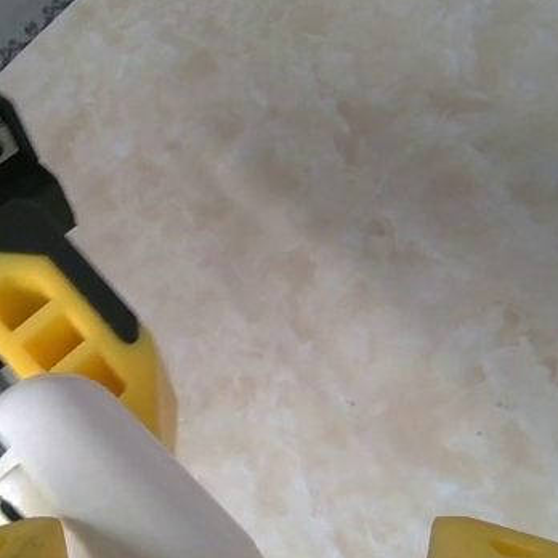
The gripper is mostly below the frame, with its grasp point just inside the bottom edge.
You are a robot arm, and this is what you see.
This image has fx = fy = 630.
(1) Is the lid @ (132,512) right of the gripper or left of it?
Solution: Left, that's it.
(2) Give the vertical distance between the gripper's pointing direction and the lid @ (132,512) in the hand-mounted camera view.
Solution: Target offset 9 millimetres up.
